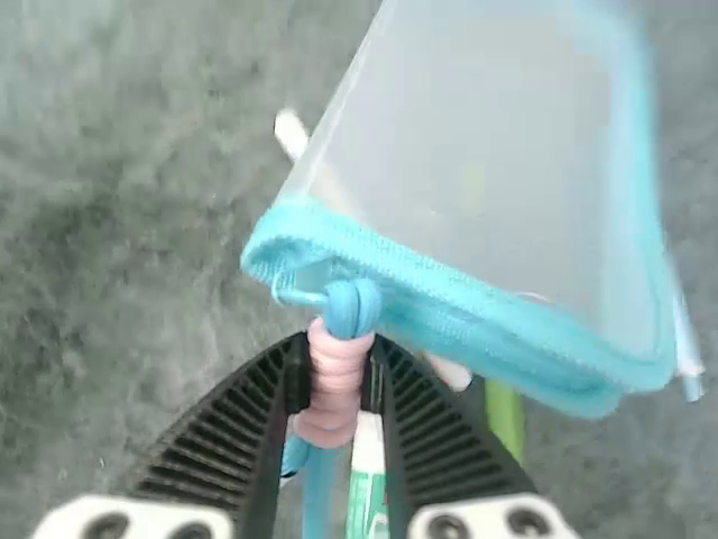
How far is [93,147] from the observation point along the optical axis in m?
0.22

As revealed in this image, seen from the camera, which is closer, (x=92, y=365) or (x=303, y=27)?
(x=92, y=365)

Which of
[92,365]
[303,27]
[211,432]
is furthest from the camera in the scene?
[303,27]

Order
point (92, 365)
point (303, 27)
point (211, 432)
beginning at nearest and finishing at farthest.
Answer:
point (211, 432) → point (92, 365) → point (303, 27)

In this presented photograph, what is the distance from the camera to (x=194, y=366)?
21.3 centimetres

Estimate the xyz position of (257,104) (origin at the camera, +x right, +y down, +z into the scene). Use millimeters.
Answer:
(-52, -77, 235)

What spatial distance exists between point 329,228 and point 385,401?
51 millimetres

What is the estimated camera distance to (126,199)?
0.727 feet

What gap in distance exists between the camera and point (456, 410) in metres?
0.10

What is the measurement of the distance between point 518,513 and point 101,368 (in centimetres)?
18.8

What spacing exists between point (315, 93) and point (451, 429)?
18.7cm

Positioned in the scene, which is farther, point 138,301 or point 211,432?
point 138,301

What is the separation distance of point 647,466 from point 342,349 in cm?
17.8

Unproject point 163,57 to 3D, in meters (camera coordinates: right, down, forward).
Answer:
(-0.094, -0.097, 0.233)

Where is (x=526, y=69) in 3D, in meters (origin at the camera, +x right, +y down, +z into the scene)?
(0.079, -0.100, 0.253)

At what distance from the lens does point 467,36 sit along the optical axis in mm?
257

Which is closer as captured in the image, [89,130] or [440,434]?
[440,434]

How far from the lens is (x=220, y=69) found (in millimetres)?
236

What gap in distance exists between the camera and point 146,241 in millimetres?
219

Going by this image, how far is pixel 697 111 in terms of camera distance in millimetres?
269

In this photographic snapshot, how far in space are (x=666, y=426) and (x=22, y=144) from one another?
1.026 ft

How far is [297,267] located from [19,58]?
18.4cm

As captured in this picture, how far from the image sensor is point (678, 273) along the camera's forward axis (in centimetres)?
24.7
